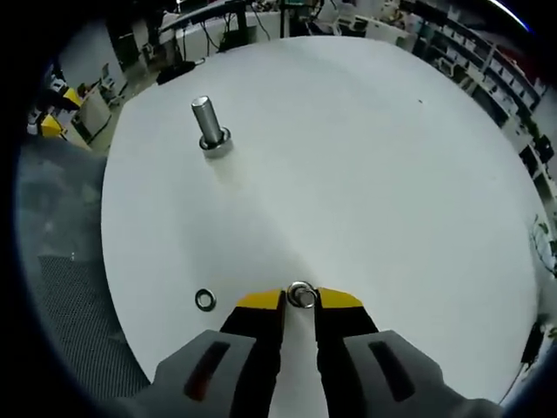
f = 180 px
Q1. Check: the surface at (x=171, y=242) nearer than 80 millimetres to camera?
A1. no

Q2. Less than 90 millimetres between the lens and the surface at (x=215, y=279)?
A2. no

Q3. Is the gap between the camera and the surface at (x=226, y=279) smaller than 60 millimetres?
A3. no

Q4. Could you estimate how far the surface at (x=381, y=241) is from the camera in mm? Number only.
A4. 148

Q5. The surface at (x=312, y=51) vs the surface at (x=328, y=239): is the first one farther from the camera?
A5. yes

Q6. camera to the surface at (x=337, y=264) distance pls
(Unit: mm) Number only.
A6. 141

